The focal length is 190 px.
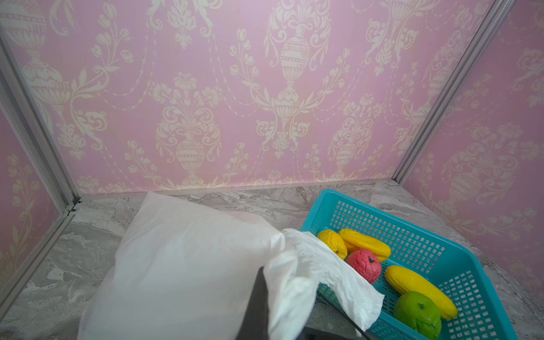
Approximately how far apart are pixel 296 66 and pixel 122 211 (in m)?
0.608

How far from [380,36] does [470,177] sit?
1.825ft

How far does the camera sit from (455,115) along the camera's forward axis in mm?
703

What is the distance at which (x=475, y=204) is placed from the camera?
0.657 metres

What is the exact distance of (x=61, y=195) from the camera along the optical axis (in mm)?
514

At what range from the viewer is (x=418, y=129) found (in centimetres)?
79.5

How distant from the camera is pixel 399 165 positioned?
883 millimetres

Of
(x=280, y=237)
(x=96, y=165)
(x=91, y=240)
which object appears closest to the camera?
(x=280, y=237)

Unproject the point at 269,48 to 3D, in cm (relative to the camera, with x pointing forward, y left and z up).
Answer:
(49.8, 0.2, 28.9)

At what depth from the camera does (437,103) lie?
73.8 centimetres

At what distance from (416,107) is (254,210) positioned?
71.3 cm

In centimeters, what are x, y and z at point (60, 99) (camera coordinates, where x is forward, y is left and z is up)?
(43.3, 47.7, 14.5)

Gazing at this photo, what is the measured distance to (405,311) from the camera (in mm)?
373

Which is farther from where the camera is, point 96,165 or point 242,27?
point 96,165

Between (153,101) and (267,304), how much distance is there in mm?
550

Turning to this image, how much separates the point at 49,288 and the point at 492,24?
129.4cm

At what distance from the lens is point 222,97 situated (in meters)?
0.529

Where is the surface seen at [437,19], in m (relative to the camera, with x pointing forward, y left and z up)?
(0.574, -0.506, 0.416)

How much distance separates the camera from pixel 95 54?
41.1 centimetres

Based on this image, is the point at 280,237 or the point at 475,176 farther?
the point at 475,176

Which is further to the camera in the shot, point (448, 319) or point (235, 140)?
point (235, 140)

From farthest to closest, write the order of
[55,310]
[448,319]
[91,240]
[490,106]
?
[490,106], [91,240], [448,319], [55,310]

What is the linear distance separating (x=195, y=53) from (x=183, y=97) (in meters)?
0.106
